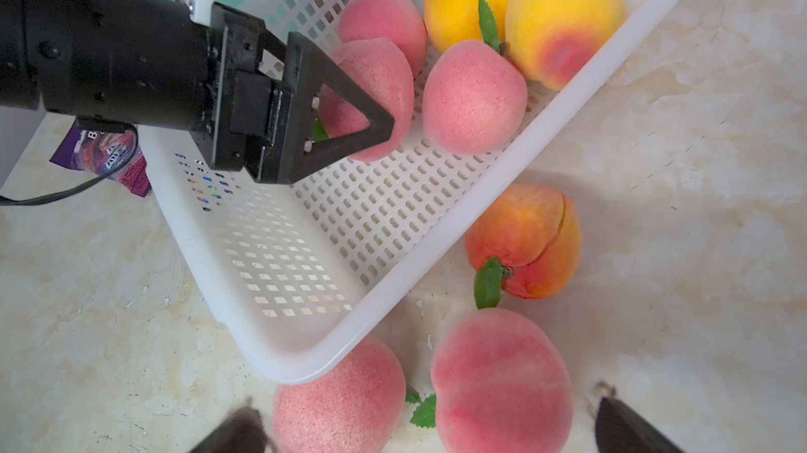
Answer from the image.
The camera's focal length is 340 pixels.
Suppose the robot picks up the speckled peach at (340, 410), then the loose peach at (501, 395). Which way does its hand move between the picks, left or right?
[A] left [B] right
[B] right
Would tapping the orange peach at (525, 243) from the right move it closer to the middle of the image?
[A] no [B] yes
[B] yes
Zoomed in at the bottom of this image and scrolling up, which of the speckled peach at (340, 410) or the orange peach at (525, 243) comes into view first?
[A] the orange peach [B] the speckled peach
[B] the speckled peach
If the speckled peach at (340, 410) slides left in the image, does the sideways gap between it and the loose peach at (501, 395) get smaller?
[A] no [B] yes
[A] no
